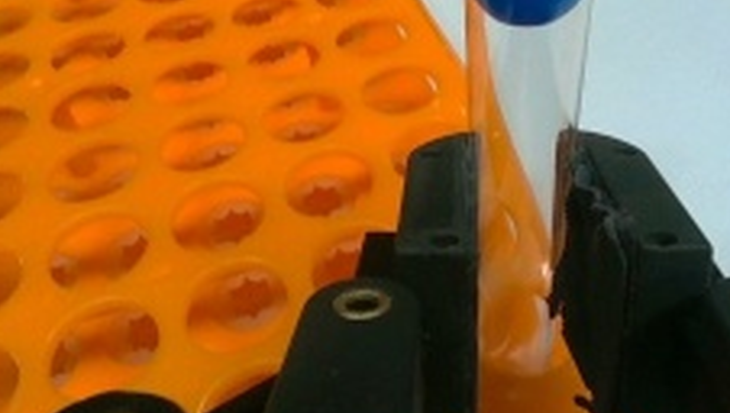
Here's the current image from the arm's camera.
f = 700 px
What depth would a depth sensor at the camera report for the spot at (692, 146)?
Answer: Around 20.4 cm.
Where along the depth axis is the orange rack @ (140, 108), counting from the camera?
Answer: Around 16.8 cm.
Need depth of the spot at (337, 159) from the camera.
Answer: Around 15.0 cm.
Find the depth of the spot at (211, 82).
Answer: Around 17.3 cm.
